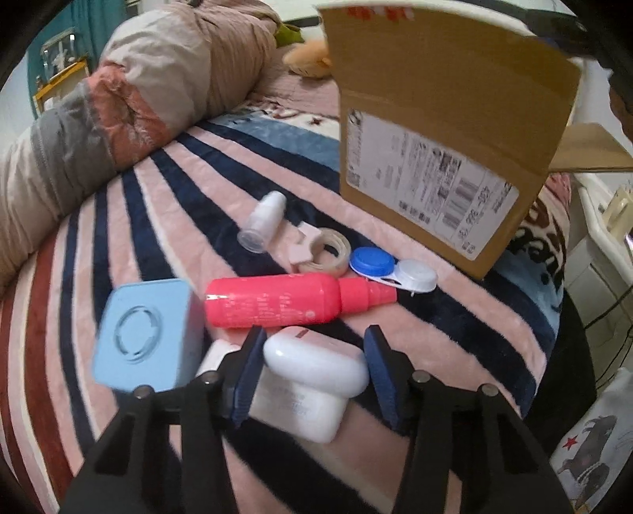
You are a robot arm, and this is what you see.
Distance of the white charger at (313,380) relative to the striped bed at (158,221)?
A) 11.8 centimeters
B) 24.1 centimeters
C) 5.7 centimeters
B
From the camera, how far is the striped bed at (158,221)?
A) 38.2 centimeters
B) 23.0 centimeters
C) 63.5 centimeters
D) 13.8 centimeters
B
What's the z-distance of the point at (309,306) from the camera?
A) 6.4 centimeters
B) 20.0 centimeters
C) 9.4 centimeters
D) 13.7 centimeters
D
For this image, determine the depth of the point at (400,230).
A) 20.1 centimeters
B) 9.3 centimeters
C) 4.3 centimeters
A
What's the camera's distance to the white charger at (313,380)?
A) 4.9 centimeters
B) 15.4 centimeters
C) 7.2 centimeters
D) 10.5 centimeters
D
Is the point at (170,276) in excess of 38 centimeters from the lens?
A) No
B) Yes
A
